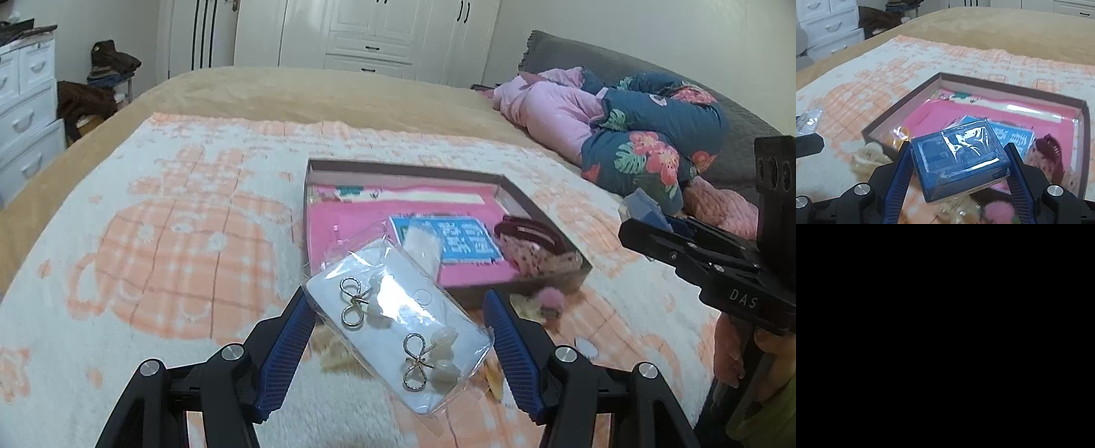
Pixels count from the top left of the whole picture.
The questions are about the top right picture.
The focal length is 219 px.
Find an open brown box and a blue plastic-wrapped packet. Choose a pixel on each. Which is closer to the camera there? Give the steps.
Open brown box: pixel (1011, 87), depth ≈ 40.3 cm
Blue plastic-wrapped packet: pixel (960, 159), depth ≈ 9.5 cm
Depths: 9.5 < 40.3
Answer: blue plastic-wrapped packet
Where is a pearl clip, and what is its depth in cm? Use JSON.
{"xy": [960, 217], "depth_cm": 19.7}
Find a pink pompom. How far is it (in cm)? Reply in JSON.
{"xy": [998, 214], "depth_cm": 19.0}
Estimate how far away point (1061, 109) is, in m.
0.363
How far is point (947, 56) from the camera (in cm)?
63.6
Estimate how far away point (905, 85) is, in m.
0.490
